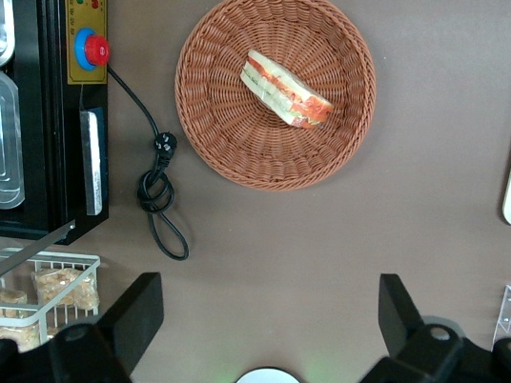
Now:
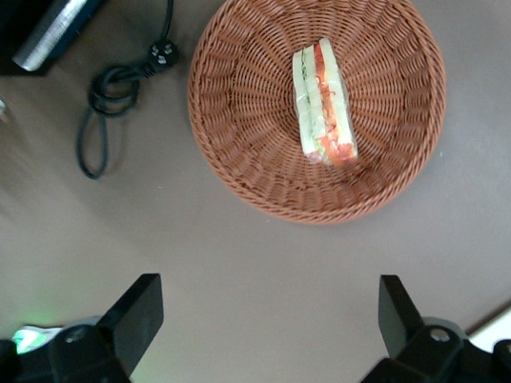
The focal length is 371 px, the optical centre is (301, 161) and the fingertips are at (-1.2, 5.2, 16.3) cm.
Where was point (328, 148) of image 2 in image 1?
[301, 109]
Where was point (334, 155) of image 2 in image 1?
[310, 112]
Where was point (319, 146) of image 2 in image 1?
[295, 113]
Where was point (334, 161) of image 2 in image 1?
[317, 118]
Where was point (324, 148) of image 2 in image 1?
[299, 111]
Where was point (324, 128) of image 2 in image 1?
[288, 100]
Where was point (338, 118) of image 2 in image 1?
[292, 87]
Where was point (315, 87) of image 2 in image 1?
[266, 82]
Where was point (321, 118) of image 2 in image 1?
[282, 96]
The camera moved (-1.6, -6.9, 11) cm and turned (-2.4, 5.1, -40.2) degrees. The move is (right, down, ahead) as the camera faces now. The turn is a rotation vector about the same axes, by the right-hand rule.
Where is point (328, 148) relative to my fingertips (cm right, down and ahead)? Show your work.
Same point in image 1: (301, 109)
Lens distortion: small
With the camera's turn undone = (301, 109) rotated by (2.4, -5.1, 40.2) degrees = (310, 96)
Disparity in y = 96 - 148 = -52 px
Pixels from centre = 96 - 161 = -65 px
Depth = (focal length * move down - pixels from centre * move ahead) / disparity = (371 * (-6.9) - (-65) * 11) / (-52) = (-2559.9 - (-715)) / (-52) = -1844.9 / (-52) = 35.5 cm
Right of the camera = (x - centre x) * depth / focal length = (328 - 301) * 35.5 / 371 = 2.6 cm
Down from the camera = (y - centre y) * depth / focal length = (148 - 161) * 35.5 / 371 = -1.2 cm
Offset = (right, down, depth) - fingertips = (2.6, -1.2, 35.5) - (-1.2, 5.2, 16.3) = (3.8, -6.4, 19.2) cm
Would the fingertips close on that exact spot? no
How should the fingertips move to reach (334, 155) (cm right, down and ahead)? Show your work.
Same point in image 1: (310, 112)
Lens distortion: small
With the camera's turn undone = (310, 112) rotated by (2.4, -5.1, 40.2) degrees = (314, 104)
Disparity in y = 104 - 155 = -51 px
Pixels from centre = 104 - 161 = -57 px
Depth = (focal length * move down - pixels from centre * move ahead) / disparity = (371 * (-6.9) - (-57) * 11) / (-51) = (-2559.9 - (-627)) / (-51) = -1932.9 / (-51) = 37.9 cm
Right of the camera = (x - centre x) * depth / focal length = (334 - 301) * 37.9 / 371 = 3.4 cm
Down from the camera = (y - centre y) * depth / focal length = (155 - 161) * 37.9 / 371 = -0.6 cm
Offset = (right, down, depth) - fingertips = (3.4, -0.6, 37.9) - (-1.2, 5.2, 16.3) = (4.6, -5.8, 21.6) cm
Would the fingertips close on that exact spot? no
